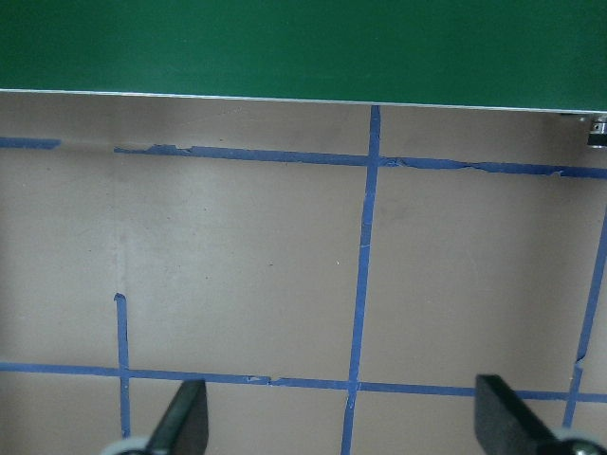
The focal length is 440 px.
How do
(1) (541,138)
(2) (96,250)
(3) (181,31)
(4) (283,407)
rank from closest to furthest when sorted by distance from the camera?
(3) (181,31) < (1) (541,138) < (2) (96,250) < (4) (283,407)

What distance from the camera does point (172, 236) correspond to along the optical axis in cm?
44.2

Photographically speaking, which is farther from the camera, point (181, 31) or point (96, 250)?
point (96, 250)

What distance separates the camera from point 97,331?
0.46 meters

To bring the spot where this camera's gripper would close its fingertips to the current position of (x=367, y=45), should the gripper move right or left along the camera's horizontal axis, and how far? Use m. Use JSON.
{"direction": "right", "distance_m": 0.036}

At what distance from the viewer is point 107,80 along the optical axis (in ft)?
1.12

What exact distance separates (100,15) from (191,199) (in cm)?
17.2

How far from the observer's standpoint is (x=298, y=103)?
1.357 feet

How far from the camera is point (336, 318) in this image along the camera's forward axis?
1.505ft

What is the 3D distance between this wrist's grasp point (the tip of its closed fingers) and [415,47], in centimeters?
27.3

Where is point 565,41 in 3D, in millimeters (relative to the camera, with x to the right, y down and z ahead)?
(199, -142, 335)

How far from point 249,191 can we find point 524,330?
1.045 ft

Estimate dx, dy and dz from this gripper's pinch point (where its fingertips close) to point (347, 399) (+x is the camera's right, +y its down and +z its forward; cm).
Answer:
(3.4, 12.9, 31.8)

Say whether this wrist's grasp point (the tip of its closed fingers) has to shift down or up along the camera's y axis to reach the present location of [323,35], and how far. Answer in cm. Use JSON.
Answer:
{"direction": "up", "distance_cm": 20.4}

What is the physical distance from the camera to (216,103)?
414 mm

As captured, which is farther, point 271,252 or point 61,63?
point 271,252

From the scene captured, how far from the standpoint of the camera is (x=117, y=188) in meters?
0.43

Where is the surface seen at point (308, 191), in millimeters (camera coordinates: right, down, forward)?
(3, -35, 431)

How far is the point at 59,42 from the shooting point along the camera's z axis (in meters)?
0.34

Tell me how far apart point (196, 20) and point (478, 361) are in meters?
0.42

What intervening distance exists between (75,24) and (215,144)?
0.15 m

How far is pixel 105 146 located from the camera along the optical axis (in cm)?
42.3

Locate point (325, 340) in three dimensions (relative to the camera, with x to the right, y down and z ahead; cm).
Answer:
(2.1, 11.9, 46.4)

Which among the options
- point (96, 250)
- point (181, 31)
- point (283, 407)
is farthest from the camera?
point (283, 407)

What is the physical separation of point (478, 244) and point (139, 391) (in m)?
0.39

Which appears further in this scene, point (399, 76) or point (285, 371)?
point (285, 371)

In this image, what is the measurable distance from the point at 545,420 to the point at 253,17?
1.643ft
